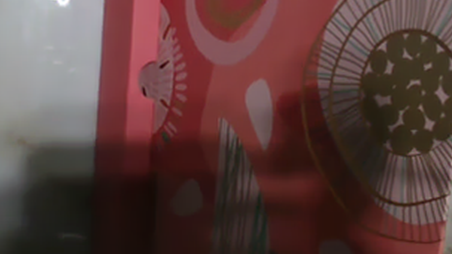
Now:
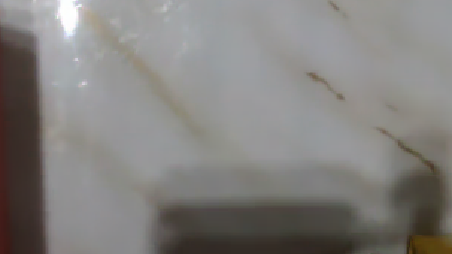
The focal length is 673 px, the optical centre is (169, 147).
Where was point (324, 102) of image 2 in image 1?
out of view
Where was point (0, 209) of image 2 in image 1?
hidden
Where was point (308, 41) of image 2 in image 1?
out of view
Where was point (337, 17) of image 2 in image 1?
out of view
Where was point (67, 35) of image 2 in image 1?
hidden
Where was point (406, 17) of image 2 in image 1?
out of view
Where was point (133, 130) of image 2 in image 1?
hidden
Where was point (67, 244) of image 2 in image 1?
hidden
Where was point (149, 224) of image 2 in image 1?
hidden
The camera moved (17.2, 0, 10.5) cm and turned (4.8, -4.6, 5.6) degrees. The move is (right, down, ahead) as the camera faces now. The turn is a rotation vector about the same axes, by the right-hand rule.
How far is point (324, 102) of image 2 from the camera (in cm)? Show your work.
In image 1: out of view, so can't triangulate
Depth by eye ≈ 32.6 cm
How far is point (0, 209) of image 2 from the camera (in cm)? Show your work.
In image 1: hidden, so can't triangulate
Depth by eye ≈ 31.2 cm
